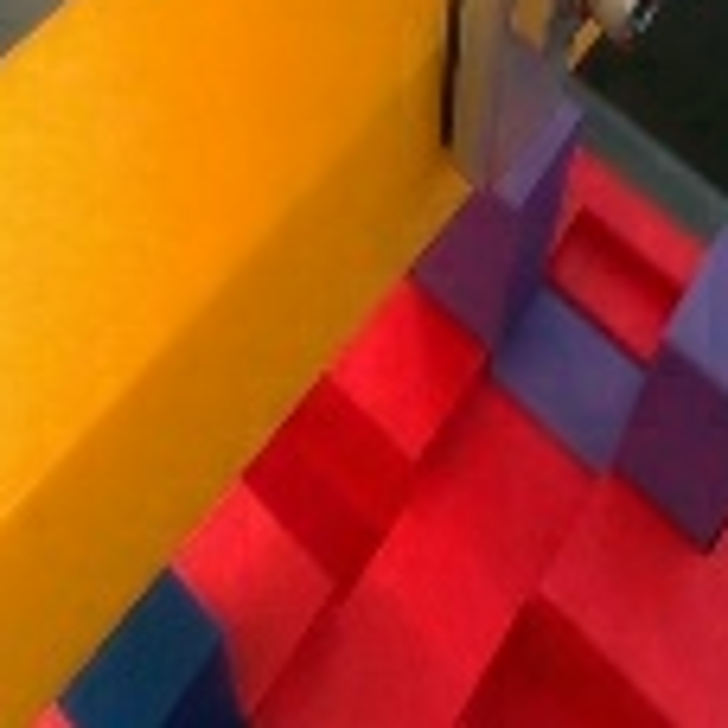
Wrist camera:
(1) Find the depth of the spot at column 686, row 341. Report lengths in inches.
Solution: 9.1
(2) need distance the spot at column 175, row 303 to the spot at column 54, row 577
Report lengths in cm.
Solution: 2.5
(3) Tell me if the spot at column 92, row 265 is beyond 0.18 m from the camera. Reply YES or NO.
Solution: NO.
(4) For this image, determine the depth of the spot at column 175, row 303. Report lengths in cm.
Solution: 10.3
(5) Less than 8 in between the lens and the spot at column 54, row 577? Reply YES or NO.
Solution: YES.
